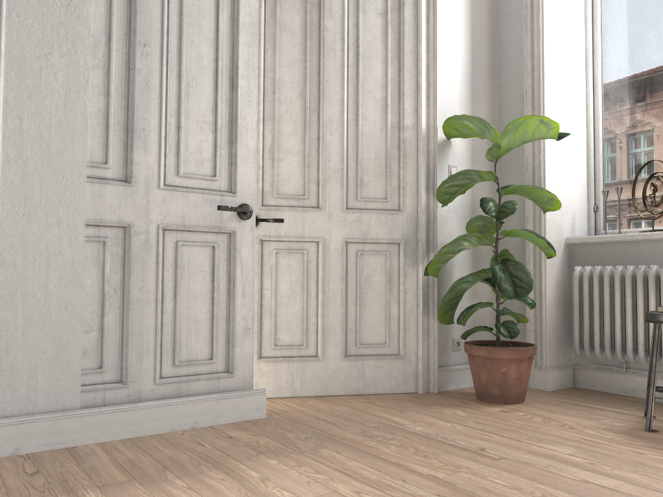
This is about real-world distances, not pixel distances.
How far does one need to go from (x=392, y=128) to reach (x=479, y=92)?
0.76 m

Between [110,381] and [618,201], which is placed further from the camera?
[618,201]

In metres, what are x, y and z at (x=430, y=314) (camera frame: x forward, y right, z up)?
(3.41, 0.59, -0.36)

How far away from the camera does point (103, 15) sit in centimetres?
244

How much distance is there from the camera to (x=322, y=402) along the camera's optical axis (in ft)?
10.2

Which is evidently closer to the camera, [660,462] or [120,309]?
[660,462]

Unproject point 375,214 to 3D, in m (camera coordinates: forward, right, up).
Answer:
(3.37, 0.26, 0.23)

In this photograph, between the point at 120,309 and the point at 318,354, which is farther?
the point at 318,354

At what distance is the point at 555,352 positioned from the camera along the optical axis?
354 centimetres

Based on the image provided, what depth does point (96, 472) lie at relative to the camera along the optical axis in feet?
6.42

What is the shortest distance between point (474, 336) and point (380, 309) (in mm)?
722

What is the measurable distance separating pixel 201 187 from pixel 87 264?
2.00 ft

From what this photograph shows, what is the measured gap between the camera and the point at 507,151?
3.23m

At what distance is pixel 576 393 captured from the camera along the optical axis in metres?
3.41

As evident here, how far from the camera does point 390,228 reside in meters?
3.38

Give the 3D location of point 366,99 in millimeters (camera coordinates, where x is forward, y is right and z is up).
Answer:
(3409, 210, 912)

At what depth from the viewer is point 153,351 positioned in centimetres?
249

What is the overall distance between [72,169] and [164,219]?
0.42 m

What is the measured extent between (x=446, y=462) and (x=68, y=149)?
190cm

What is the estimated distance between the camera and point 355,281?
11.0 feet

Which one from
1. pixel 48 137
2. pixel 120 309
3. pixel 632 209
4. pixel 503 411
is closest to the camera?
pixel 48 137

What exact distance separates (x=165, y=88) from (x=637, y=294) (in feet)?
8.77

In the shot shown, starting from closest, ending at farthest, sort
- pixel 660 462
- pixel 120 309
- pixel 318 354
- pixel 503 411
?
pixel 660 462
pixel 120 309
pixel 503 411
pixel 318 354
